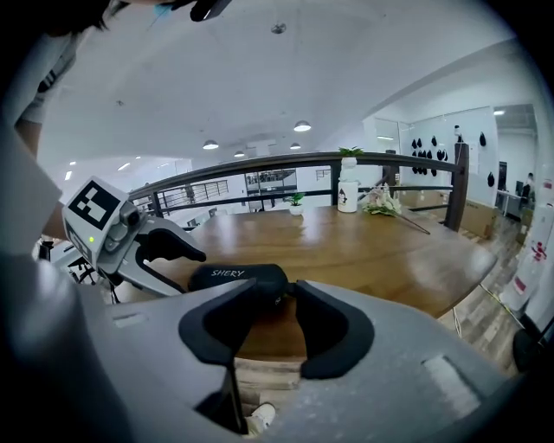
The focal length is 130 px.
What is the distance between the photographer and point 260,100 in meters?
2.812

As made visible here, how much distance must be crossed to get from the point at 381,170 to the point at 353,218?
97.69 inches

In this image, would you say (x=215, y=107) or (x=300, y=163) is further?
(x=215, y=107)

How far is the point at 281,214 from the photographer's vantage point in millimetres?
613

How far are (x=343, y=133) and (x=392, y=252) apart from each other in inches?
171.87

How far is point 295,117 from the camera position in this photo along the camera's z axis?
355.9cm

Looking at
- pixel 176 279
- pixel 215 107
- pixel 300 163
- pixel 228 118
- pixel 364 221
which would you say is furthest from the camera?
pixel 228 118

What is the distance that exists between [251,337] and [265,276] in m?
0.085

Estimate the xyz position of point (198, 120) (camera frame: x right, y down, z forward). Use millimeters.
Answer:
(-2372, -2900, 3029)

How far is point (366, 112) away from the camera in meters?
1.993

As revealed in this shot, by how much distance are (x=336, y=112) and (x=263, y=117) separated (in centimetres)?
218.5

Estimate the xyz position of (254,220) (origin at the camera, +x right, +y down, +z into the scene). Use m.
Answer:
(-0.107, 0.012, 0.576)

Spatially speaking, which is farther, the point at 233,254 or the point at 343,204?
the point at 343,204

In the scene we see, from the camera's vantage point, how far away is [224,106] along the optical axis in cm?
277.9

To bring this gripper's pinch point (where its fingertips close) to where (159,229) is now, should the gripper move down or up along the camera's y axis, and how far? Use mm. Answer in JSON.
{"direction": "up", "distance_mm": 34}

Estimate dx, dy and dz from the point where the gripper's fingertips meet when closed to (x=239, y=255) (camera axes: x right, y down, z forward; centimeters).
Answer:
(-9.2, 4.5, 21.4)

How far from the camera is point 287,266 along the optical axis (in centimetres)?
26.4

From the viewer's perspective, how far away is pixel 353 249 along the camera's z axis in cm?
28.6

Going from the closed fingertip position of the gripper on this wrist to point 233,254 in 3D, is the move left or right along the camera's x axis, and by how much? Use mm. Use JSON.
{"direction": "left", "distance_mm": 110}

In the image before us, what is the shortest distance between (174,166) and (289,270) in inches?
283.32

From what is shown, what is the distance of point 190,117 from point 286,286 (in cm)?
465.1

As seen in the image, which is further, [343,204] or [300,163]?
[300,163]

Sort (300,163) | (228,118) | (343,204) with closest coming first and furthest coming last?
(343,204)
(300,163)
(228,118)

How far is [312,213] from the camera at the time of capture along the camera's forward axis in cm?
56.9

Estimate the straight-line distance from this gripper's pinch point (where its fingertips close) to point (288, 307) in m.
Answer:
0.103

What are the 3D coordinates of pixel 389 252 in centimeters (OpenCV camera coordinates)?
(25.8, 8.1, 24.5)

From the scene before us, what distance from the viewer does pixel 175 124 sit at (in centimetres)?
276.5
